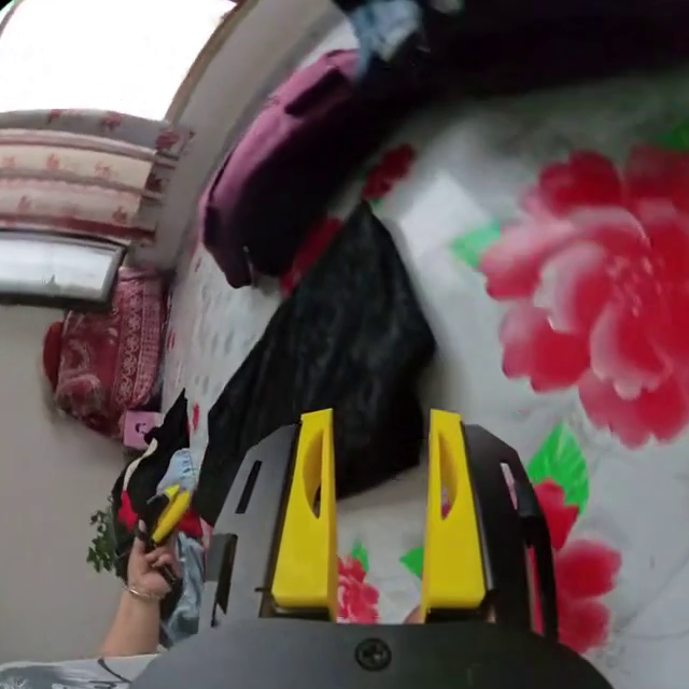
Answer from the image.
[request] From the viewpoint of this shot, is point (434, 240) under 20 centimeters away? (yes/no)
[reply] No
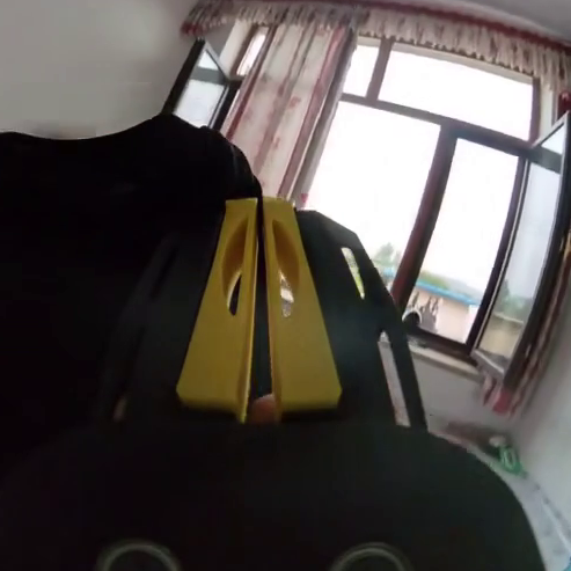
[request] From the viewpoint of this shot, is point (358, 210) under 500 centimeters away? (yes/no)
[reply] Yes
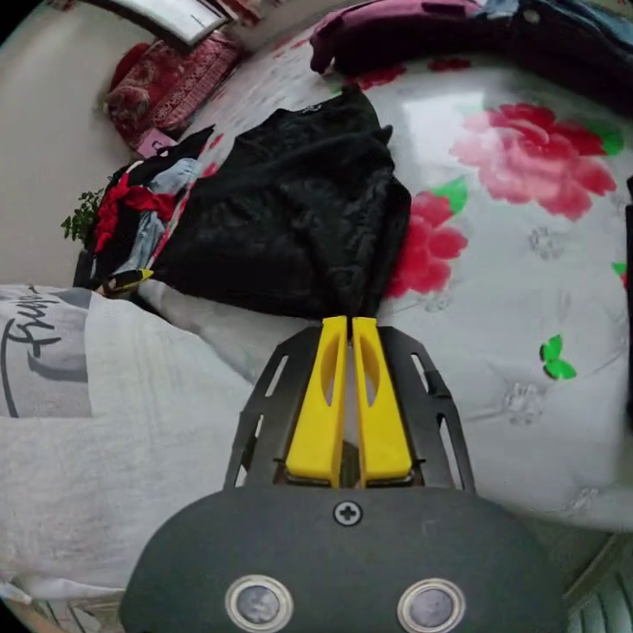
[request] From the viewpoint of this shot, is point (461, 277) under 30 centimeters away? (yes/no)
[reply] Yes
